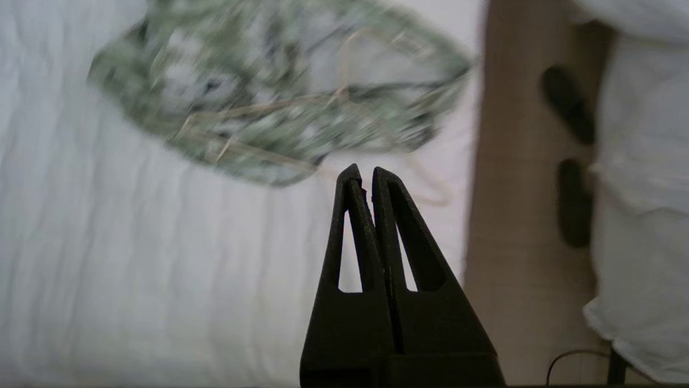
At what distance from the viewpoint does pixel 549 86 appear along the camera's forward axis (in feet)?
3.822

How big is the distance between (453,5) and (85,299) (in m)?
0.708

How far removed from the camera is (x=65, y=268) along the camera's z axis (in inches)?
20.50

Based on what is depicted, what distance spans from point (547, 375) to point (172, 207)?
3.950 feet

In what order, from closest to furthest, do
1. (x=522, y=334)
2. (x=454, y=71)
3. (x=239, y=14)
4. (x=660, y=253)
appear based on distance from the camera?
(x=239, y=14) → (x=454, y=71) → (x=660, y=253) → (x=522, y=334)

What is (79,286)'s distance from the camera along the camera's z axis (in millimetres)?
521

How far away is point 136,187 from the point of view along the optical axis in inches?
21.02

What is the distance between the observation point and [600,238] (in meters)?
0.863

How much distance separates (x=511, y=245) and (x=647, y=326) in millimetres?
457

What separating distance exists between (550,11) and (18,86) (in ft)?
4.588

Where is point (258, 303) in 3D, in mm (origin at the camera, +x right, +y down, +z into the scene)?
(-126, 160, 538)

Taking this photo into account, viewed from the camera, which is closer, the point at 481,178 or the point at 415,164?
the point at 415,164

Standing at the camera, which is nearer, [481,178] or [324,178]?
[324,178]

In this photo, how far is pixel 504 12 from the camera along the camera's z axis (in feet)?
3.888

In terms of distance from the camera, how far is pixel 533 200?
1.176 m

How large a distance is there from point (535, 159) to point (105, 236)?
1.171m

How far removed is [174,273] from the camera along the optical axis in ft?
1.744

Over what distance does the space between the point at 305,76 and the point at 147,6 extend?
0.267 m

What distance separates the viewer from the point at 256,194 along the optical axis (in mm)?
544

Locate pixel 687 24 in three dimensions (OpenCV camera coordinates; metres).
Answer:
(0.623, -0.307, 0.667)

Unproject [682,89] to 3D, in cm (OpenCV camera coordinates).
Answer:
(58.5, -18.1, 63.5)

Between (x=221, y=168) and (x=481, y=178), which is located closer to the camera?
(x=221, y=168)

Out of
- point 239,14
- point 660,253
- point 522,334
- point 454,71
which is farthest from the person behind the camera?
point 522,334
